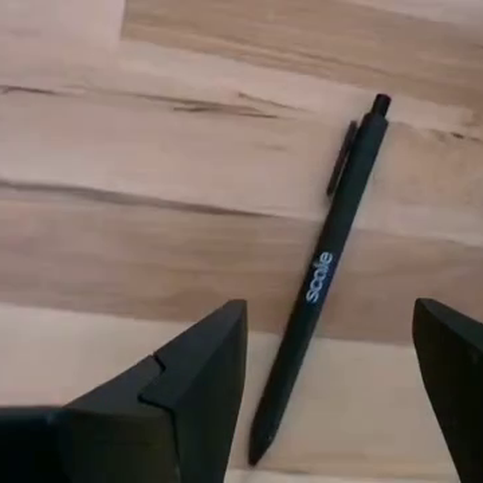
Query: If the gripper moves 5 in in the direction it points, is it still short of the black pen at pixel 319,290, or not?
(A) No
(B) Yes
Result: A
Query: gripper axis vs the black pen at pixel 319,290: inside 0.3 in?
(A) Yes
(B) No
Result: B
